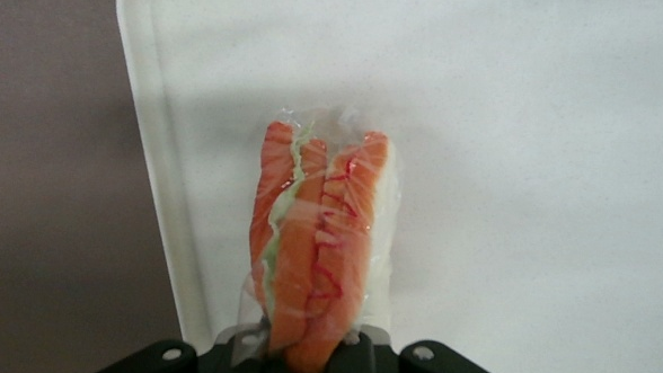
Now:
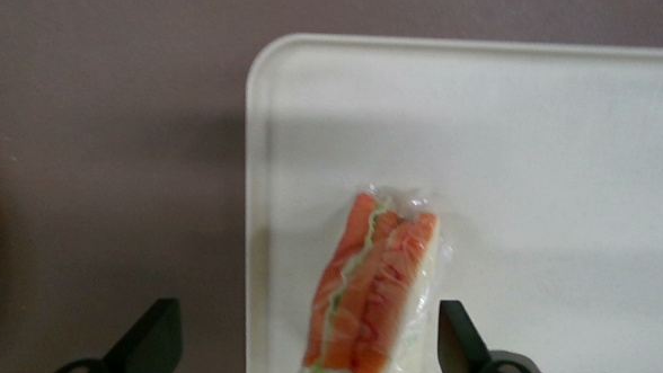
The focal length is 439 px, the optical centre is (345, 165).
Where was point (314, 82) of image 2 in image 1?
out of view
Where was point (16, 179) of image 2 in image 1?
out of view
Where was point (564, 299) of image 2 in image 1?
[547, 222]
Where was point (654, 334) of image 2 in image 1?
[651, 245]
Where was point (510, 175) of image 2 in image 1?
[467, 82]
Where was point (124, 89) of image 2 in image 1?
out of view
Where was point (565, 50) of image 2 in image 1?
out of view
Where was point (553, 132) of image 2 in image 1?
[512, 19]
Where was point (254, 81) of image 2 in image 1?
[125, 5]
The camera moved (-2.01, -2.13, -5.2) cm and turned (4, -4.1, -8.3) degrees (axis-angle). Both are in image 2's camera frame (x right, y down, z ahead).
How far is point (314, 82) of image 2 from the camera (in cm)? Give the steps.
Same point in image 1: out of view, so can't triangulate
Depth by eye: about 26.2 cm
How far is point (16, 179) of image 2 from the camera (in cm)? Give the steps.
Same point in image 1: out of view, so can't triangulate
Depth by eye: about 30.6 cm
